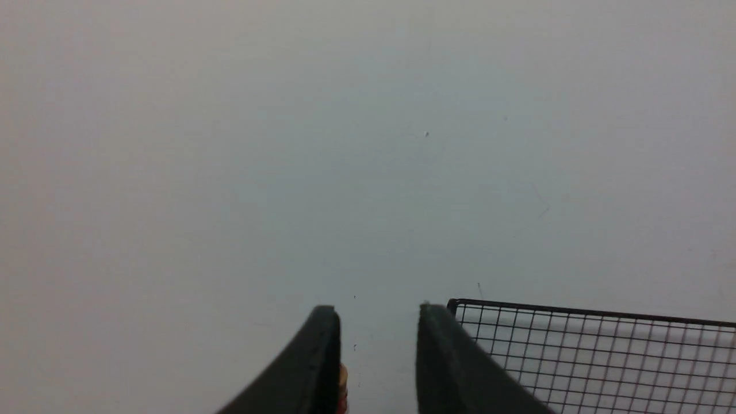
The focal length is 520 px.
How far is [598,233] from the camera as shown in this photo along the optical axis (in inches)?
16.36

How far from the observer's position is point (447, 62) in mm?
388

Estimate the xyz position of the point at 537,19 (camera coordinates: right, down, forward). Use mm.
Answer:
(121, -141, 379)

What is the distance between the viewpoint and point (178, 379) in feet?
1.45

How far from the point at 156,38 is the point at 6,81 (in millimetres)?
115

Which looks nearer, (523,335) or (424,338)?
(424,338)

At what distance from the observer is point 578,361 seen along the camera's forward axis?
440 millimetres

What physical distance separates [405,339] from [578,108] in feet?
0.75

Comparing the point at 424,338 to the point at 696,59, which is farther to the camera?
the point at 696,59

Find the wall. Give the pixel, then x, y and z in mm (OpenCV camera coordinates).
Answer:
(345, 144), at (-19, -53, 398)

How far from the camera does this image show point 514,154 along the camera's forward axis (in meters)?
0.40

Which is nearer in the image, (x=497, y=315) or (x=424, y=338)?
(x=424, y=338)

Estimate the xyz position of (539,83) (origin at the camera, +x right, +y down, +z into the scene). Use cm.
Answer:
(12.7, -9.8, 39.1)

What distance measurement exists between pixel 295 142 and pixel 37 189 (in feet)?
0.66

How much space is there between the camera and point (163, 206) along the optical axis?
0.41 meters

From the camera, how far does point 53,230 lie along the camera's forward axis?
1.325 feet

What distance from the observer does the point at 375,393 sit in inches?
17.82

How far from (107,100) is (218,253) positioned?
13.9cm
